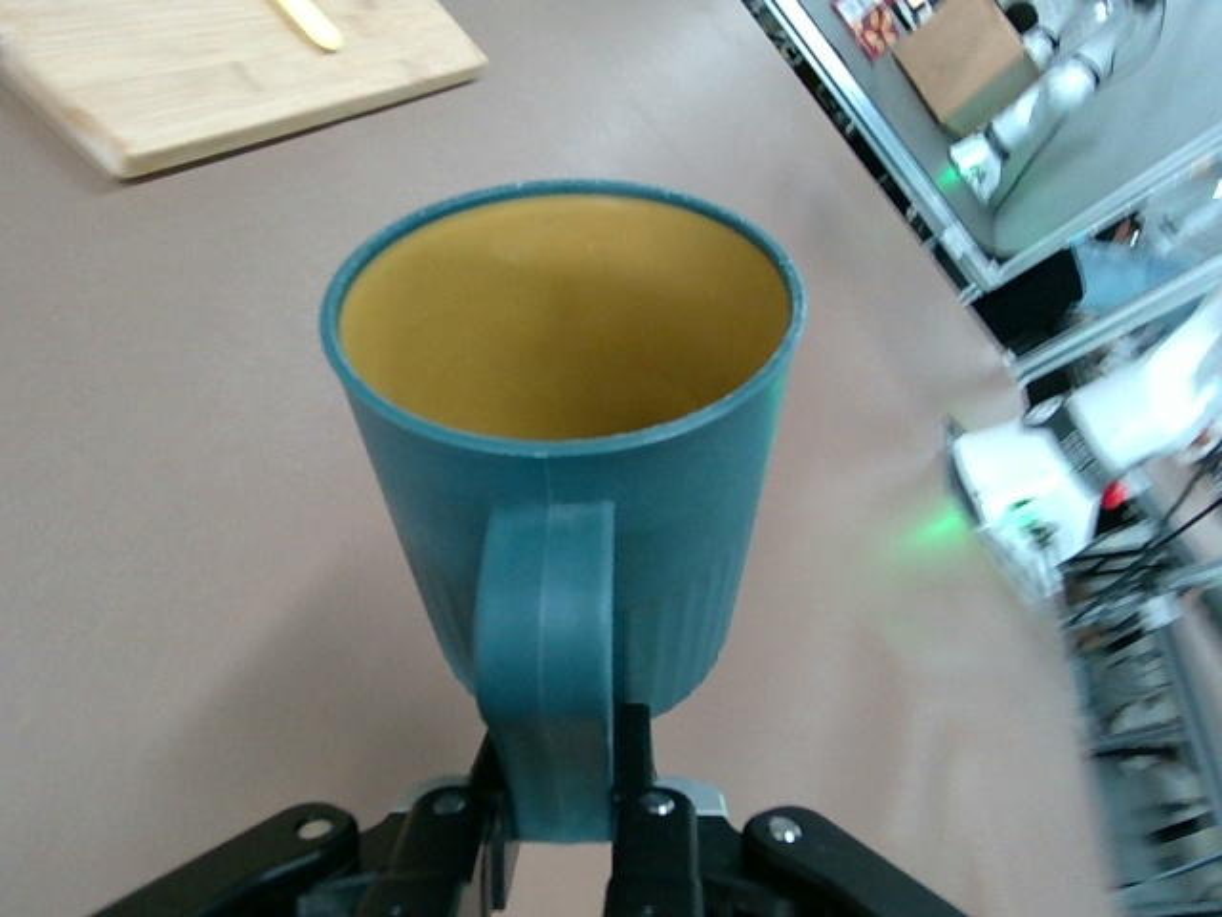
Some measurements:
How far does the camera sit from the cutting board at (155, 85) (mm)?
roughly 343 mm
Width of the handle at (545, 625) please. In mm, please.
roughly 18 mm
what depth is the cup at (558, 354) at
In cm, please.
roughly 16.5 cm
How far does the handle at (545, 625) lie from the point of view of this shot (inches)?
roughly 3.8 in
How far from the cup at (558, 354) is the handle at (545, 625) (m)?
roughly 0.081 m
